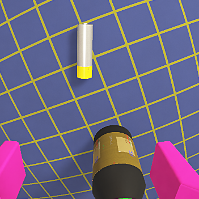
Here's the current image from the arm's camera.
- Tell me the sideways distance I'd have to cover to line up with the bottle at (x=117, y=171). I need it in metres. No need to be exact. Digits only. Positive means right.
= 0.02
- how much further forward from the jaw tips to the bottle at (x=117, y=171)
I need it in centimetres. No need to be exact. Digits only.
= 4
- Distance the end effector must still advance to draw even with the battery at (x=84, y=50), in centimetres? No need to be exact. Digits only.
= 9
